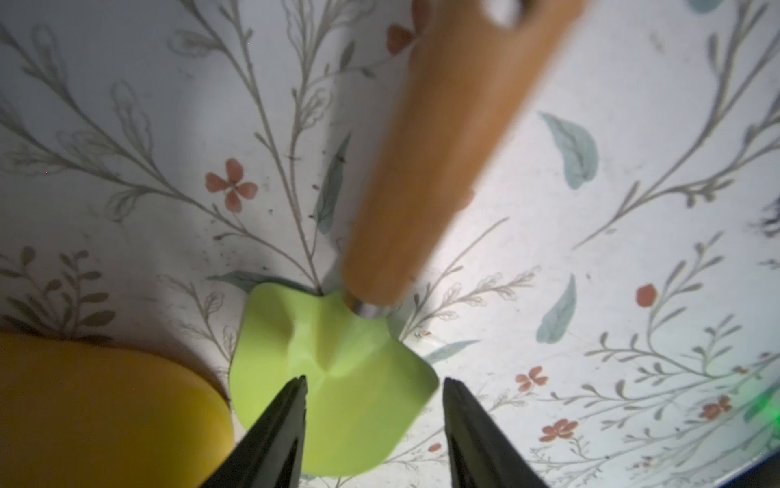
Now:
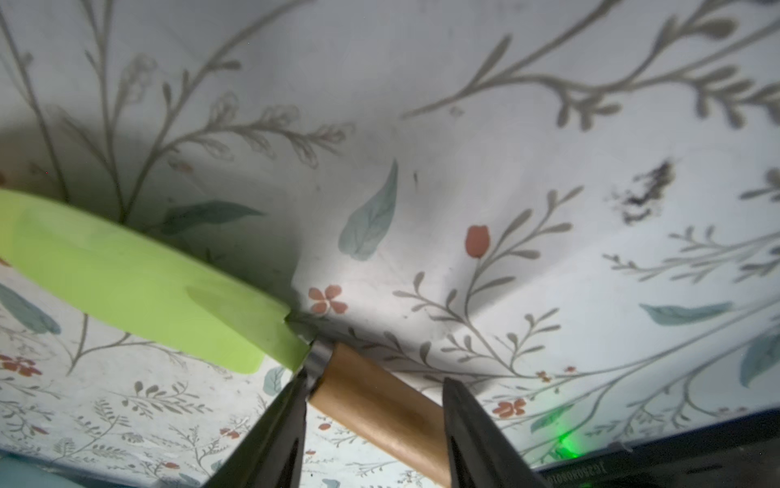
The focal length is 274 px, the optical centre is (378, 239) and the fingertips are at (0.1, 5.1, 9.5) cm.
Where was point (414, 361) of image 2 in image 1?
[612, 399]
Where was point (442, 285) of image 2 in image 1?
[625, 334]
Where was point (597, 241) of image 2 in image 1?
[749, 257]
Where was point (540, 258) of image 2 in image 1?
[703, 286]
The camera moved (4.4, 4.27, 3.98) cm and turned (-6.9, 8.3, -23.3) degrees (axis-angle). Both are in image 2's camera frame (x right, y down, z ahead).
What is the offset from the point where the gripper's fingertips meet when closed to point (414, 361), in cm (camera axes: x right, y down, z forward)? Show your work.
Match in image 1: (612, 399)
Lens distortion: small, but non-square pixels can throw off triangulation
Estimated depth ≈ 11.7 cm
Right of the camera ≈ 1.6 cm
Down from the camera ≈ 4.9 cm
Offset = (right, down, depth) − fingertips = (1.6, 4.9, 11.7) − (0.1, 5.1, 9.5) = (1.5, -0.2, 2.2) cm
If I closed now, would that point be between the fingertips? no
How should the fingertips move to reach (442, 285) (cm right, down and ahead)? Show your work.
Match in image 1: (625, 334)
Lens distortion: small
With the camera's turn undone = (625, 334) rotated by (6.9, -8.3, 23.3) degrees = (511, 361)
Parallax in y = 361 − 285 = 76 px
Pixels from centre = 361 − 239 = 122 px
Depth = (focal length × move down − pixels from centre × move ahead) / parallax = (274 × 4.27 − 122 × 3.98) / 76 = (1169.98 − 485.56) / 76 = 684.42 / 76 = 9.0 cm
Right of the camera = (x − centre x) × depth / focal length = (442 − 378) × 9.0 / 274 = 2.1 cm
Down from the camera = (y − centre y) × depth / focal length = (285 − 239) × 9.0 / 274 = 1.5 cm
Offset = (right, down, depth) − fingertips = (2.1, 1.5, 9.0) − (0.1, 5.1, 9.5) = (2.0, -3.6, -0.5) cm
If I closed now, would that point be between the fingertips? no
